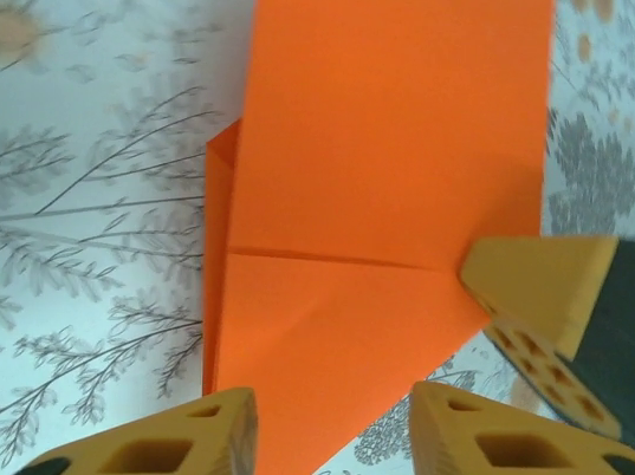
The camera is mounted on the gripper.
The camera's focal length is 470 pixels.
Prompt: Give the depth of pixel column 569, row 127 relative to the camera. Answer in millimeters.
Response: About 324 mm

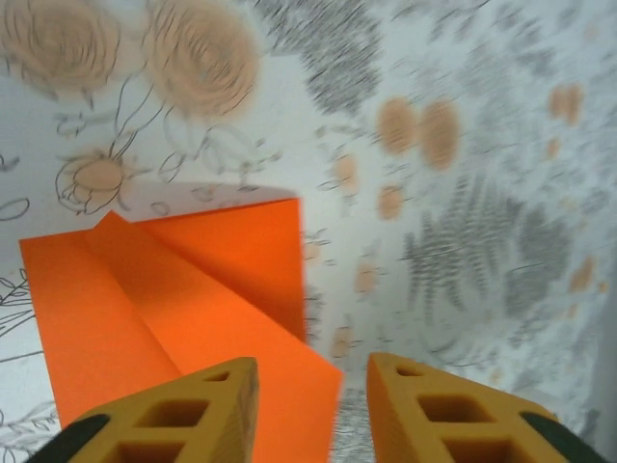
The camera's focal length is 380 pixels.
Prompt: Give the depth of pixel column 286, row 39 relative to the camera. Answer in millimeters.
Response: About 149 mm

